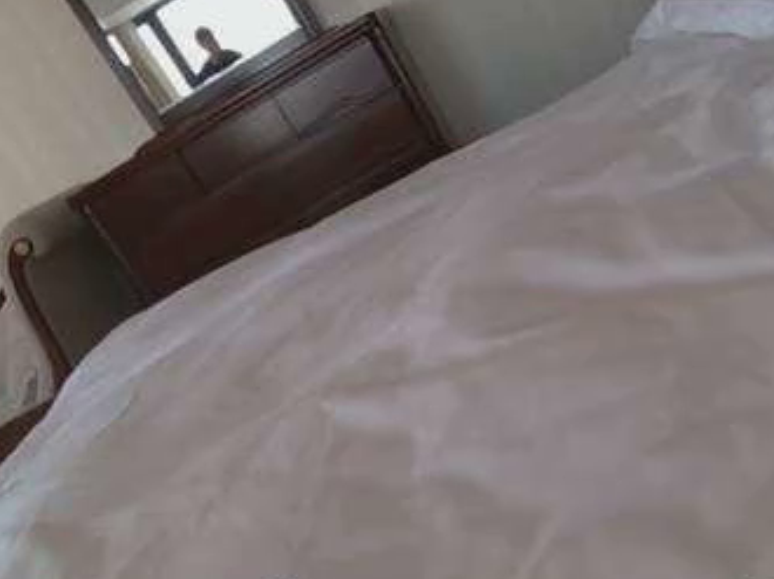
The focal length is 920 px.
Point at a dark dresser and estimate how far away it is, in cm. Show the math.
Position in the image: (331, 123)
Edge pixels: (109, 243), (408, 80)
Apparent size = √((408 - 109)² + (243 - 80)²) = 341 px
Actual size ≈ 112.1 cm
Depth = focal length · actual size / apparent size = 920 · 112.1 / 341 = 302.4 cm
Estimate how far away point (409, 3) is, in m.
3.19
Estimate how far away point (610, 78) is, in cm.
135.2
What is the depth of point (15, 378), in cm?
320.8
